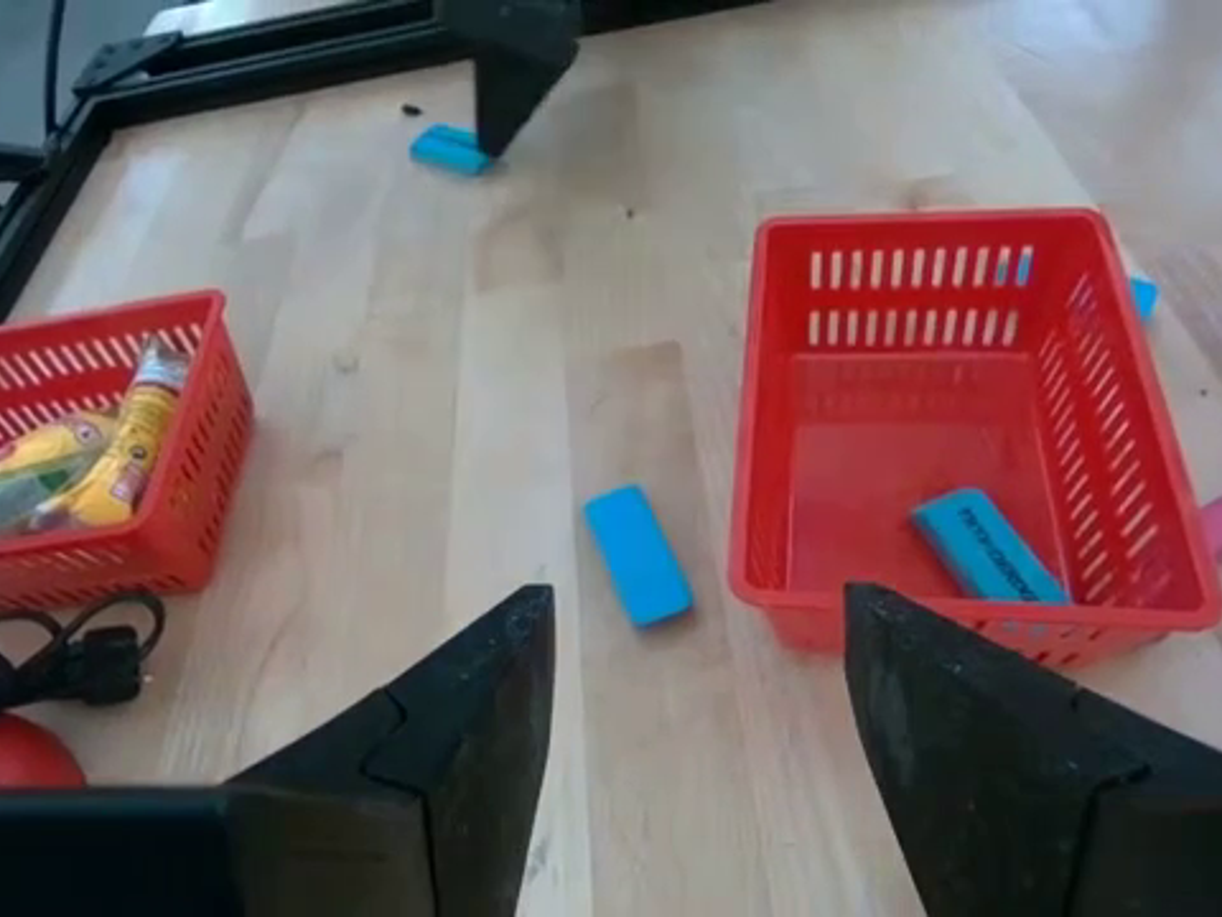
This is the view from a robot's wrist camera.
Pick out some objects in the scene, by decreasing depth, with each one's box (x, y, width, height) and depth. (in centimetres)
blue rectangular block: [586, 487, 106, 140]; 27.7 cm
yellow snack packet: [31, 339, 160, 191]; 27.3 cm
blue rectangular block: [911, 489, 158, 115]; 25.8 cm

